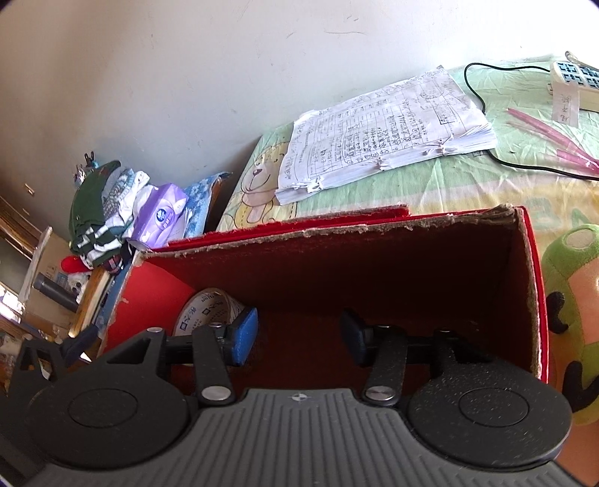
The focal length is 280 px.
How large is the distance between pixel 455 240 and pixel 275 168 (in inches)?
14.83

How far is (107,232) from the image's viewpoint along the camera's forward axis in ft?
1.847

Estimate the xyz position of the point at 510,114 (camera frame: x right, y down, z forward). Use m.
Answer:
(0.273, -0.168, 0.257)

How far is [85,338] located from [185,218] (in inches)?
16.48

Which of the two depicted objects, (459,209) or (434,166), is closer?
(459,209)

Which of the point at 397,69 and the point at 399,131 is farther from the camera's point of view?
the point at 397,69

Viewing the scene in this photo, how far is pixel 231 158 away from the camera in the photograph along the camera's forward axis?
0.654 meters

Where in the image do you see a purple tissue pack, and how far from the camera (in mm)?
(160,215), 543 mm

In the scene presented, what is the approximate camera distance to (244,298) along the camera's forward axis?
261mm

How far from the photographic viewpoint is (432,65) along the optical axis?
368 mm

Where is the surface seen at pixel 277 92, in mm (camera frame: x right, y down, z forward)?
(-45, -293, 484)

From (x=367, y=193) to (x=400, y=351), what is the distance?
26.1cm

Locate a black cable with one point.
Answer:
(483,105)

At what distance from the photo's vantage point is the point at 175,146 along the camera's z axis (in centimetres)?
64.3

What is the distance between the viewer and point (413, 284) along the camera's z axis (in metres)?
0.149

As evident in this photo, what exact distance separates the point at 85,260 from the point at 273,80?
26.74 inches

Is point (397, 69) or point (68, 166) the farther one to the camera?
point (68, 166)

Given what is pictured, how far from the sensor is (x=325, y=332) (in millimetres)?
234

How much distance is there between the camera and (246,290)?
0.772 ft
